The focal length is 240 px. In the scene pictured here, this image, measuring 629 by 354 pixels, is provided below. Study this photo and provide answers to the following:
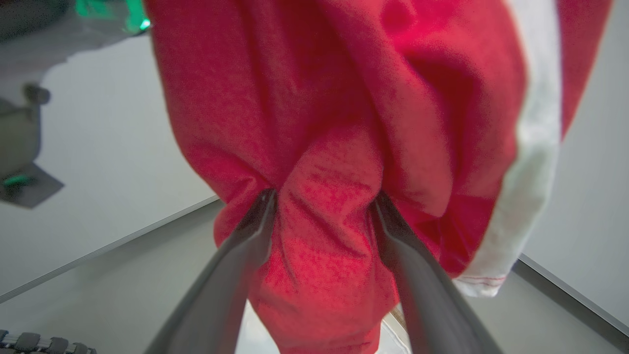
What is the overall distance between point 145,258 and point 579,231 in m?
0.86

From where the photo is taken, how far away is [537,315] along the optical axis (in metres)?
0.51

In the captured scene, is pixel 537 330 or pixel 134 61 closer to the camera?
pixel 134 61

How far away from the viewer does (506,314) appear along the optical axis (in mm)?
510

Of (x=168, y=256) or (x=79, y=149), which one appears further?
(x=168, y=256)

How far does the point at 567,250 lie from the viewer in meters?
0.45

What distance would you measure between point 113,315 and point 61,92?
1.248 feet

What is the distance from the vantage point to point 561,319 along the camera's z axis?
50.7 cm

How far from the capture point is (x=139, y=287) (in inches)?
18.03

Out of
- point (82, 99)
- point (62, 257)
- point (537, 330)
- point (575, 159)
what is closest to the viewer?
point (82, 99)

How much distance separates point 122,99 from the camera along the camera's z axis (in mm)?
369

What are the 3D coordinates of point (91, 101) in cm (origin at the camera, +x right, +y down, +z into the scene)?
(-33.2, -11.2, 34.6)

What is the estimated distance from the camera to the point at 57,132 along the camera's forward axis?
1.117ft

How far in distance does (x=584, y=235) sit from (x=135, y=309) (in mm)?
834

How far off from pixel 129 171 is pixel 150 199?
8.2 centimetres

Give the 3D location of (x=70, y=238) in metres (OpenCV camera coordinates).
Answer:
(-0.456, 0.117, 0.431)

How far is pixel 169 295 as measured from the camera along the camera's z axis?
0.45 metres

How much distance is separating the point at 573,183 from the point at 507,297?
0.991ft

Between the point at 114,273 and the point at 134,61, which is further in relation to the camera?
the point at 114,273

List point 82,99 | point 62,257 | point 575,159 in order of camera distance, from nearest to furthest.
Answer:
1. point 82,99
2. point 575,159
3. point 62,257

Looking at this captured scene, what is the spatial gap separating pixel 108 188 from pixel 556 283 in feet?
3.00

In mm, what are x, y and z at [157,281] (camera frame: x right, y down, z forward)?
(-313, 212, 471)

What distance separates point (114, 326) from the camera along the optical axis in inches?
15.82
